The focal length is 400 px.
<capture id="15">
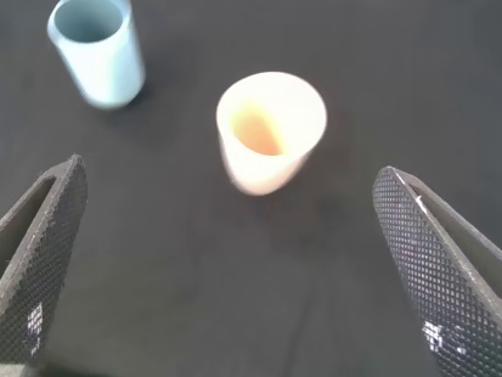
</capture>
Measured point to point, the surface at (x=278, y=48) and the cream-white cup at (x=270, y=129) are one hundred thirty-six millimetres apart.
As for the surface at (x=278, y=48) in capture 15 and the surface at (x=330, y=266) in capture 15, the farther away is the surface at (x=278, y=48) in capture 15.
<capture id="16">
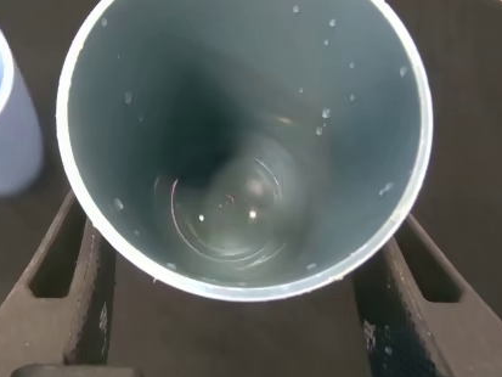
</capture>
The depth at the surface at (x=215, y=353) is two hundred fifty-one millimetres.
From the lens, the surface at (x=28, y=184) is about two hundred forty-three millimetres away.
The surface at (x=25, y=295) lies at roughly seventy-nine millimetres from the camera.
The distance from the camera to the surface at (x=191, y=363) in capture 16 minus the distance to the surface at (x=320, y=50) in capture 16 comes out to one hundred thirty-two millimetres.
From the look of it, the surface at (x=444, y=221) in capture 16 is three hundred sixteen millimetres from the camera.
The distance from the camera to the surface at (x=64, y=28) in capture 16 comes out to two hundred eighty-six millimetres.
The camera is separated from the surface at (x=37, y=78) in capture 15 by four hundred thirty millimetres.
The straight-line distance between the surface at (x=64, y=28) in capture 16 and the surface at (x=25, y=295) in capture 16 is two hundred sixty-nine millimetres.
